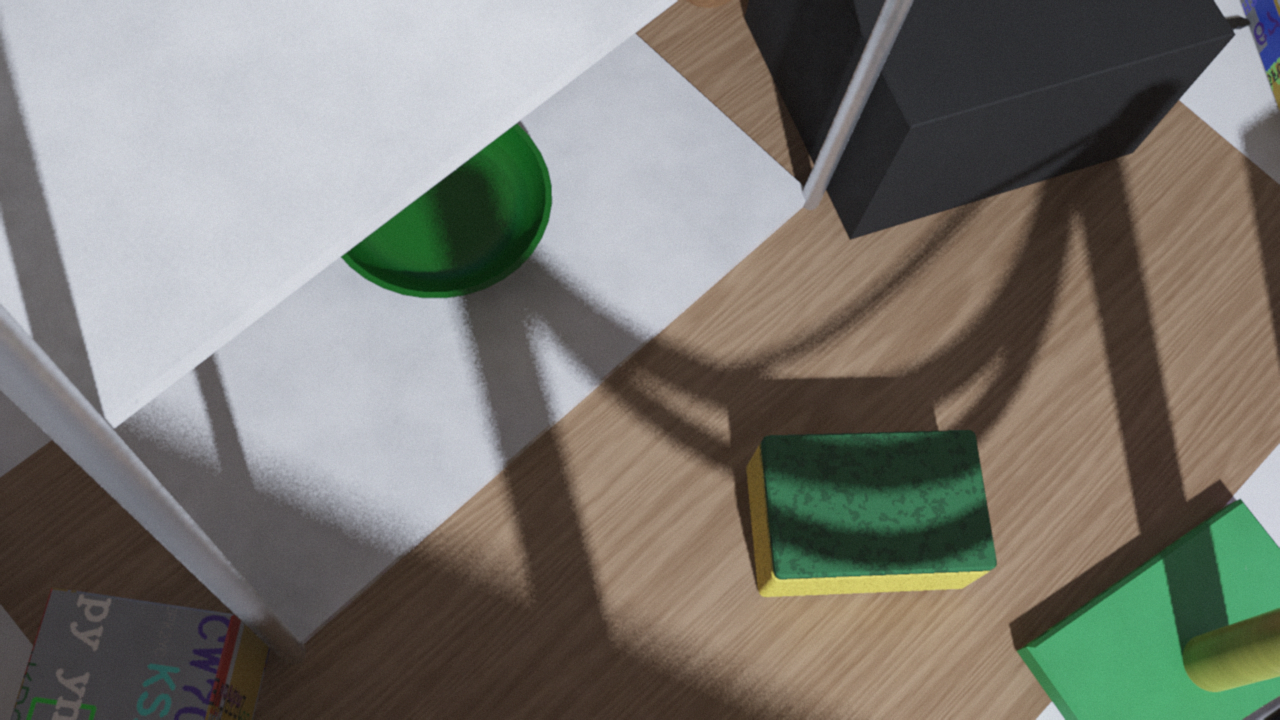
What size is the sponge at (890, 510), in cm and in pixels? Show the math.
Real span ≈ 9.4 cm
Endpoints: (751, 516), (987, 506)
Apparent span = √((987 - 751)² + (516 - 506)²) = 236 px
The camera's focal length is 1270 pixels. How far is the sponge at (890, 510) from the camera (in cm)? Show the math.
Depth = focal length × real span / apparent span = 1270 × 9.4 / 236 = 50.6 cm
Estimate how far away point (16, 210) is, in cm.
26.7
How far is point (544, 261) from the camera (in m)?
0.566
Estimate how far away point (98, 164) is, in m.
0.273
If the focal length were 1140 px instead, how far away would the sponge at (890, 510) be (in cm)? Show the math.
Depth = focal length × real span / apparent span = 1140 × 9.4 / 236 = 45.4 cm
